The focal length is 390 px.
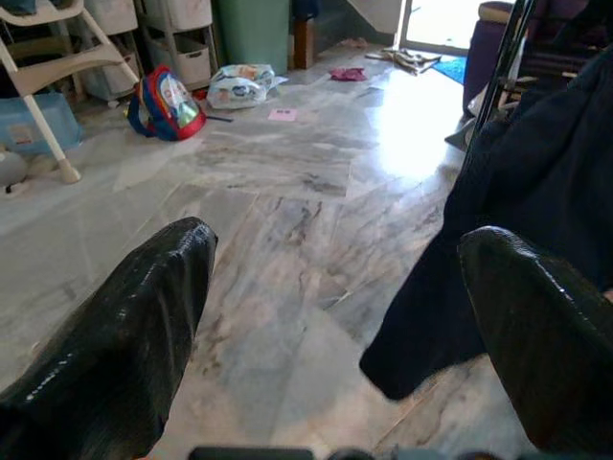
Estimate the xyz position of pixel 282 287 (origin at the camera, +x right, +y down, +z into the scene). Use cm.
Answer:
(-6.5, 16.6, 104.4)

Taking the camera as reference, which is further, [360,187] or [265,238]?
[360,187]

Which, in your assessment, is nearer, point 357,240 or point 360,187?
point 357,240

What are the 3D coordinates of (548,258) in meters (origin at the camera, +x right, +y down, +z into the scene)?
(0.048, 0.006, 0.076)

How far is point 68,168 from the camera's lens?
4.547 feet

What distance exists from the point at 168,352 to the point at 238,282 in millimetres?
1003

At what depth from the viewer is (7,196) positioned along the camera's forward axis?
1.33 meters

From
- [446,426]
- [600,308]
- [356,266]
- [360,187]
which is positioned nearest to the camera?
[600,308]

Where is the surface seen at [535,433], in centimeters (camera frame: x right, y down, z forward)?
(4.3, 3.8, 7.2)

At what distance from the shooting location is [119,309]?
0.204 feet

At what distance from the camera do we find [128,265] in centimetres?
7.5

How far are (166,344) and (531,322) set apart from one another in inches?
2.72

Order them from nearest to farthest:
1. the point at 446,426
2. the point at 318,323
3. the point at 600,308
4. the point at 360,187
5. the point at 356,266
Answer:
1. the point at 600,308
2. the point at 446,426
3. the point at 318,323
4. the point at 356,266
5. the point at 360,187

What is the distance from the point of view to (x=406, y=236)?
120.1 cm

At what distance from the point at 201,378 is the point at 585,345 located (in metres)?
0.91

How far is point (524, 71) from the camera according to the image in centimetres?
99.3

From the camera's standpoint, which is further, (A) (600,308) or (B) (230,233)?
(B) (230,233)

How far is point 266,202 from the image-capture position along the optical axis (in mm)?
1315

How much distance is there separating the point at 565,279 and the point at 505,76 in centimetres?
106.0

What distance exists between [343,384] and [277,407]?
15.1 centimetres

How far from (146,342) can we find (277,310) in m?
0.95

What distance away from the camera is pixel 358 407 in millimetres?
814

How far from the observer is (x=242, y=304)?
39.47 inches
